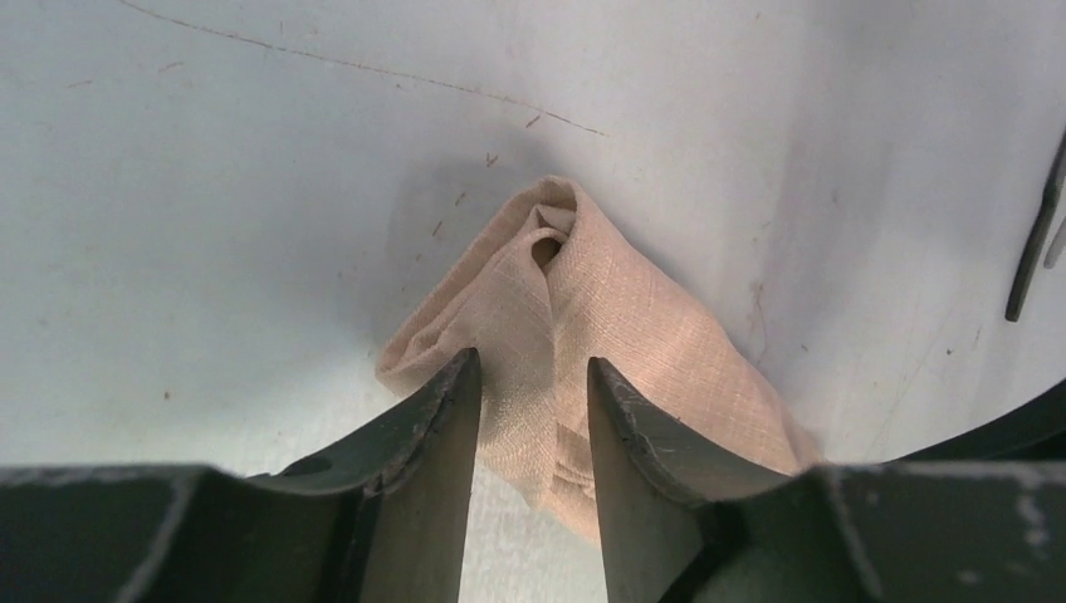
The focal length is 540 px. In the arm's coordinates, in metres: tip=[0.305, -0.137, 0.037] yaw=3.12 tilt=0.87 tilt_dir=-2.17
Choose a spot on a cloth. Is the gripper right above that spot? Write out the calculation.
Cloth: at (553, 298)
Going straight down, the gripper lands at: (530, 367)
Offset right in the image: about 0.012 m
Offset up in the image: about 0.017 m
Image right, in the arm's axes = (cos(yaw), sin(yaw)) = (cos(3.12), sin(3.12)) = (-1.000, 0.022)
Image up, in the arm's axes = (-sin(yaw), cos(yaw)) = (-0.022, -1.000)
Move = offset right * image right + offset up * image up = 0.012 * (-1.000, 0.022) + 0.017 * (-0.022, -1.000) = (-0.012, -0.017) m
Target = tip + move = (0.305, -0.137) + (-0.012, -0.017) = (0.293, -0.154) m
Distance to move = sqrt((-0.012)^2 + (-0.017)^2) = 0.021 m
Lined up (within 0.02 m)? 0.021 >= 0.02, so no
